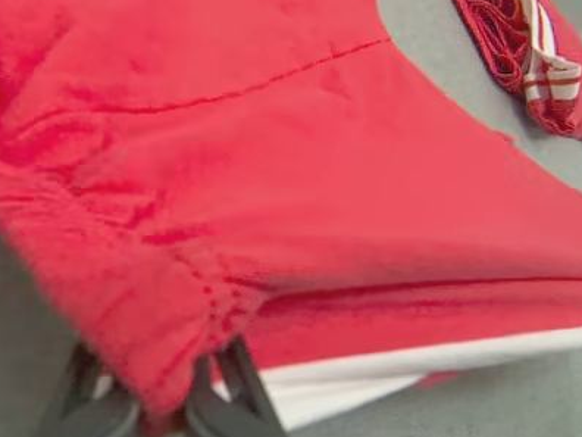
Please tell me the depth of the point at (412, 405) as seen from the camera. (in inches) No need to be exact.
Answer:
I'd say 11 inches.
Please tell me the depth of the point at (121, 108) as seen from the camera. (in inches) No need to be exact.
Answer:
I'd say 7 inches.
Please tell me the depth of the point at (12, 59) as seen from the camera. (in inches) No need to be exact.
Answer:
I'd say 7 inches.
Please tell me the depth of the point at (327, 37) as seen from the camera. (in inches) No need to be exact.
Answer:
I'd say 12 inches.
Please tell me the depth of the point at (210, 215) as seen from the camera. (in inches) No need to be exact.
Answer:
I'd say 7 inches.
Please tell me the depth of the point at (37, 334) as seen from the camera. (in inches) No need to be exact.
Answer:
I'd say 6 inches.
